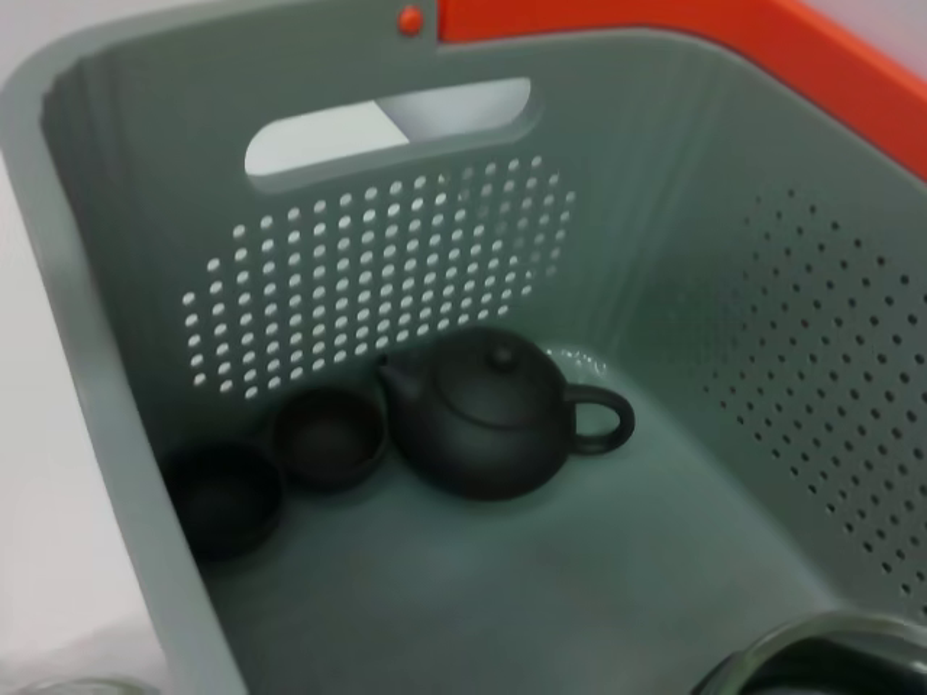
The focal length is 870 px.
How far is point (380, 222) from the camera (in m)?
0.330
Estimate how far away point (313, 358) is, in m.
0.361
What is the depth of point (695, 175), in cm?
35.2
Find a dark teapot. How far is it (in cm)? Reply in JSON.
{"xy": [481, 404], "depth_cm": 35.2}
